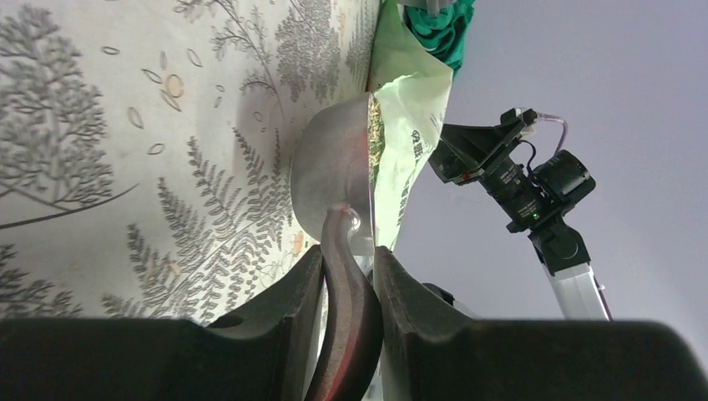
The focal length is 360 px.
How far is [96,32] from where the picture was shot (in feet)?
0.283

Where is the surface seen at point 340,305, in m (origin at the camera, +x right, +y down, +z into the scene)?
(-0.005, 0.030, 0.106)

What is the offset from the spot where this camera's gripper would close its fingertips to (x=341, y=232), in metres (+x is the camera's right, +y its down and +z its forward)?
(-0.003, -0.008, -0.011)

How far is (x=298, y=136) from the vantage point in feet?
0.747

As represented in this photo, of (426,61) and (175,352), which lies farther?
(426,61)

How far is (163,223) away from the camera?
119mm

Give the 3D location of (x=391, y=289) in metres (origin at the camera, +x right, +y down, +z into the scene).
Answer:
(0.009, 0.022, 0.094)

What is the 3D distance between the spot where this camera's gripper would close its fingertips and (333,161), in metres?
0.040

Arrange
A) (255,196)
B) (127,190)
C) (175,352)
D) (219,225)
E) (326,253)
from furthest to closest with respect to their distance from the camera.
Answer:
(255,196), (219,225), (326,253), (127,190), (175,352)

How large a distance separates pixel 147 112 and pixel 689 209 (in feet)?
3.366

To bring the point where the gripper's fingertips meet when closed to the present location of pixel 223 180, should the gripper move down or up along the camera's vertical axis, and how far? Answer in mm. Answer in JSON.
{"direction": "up", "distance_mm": 29}

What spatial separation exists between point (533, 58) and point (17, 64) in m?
0.911

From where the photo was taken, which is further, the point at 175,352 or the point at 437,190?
the point at 437,190

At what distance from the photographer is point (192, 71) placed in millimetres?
122

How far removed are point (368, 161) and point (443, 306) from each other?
84 mm

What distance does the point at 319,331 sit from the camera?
0.410ft

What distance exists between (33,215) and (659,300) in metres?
1.076

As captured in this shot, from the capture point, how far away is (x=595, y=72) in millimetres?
772

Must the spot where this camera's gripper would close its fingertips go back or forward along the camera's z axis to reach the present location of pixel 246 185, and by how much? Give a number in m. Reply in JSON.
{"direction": "forward", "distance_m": 0.021}

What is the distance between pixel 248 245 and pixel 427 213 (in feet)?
2.484

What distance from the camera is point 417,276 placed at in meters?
0.936

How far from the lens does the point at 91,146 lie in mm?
90

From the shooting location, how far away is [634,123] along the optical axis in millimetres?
769

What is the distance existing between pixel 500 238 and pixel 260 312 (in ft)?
2.889

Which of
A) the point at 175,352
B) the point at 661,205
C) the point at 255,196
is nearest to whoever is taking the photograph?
the point at 175,352

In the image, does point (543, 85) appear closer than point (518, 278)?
Yes

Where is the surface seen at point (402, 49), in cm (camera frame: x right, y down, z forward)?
(5.0, -16.8, 38.9)
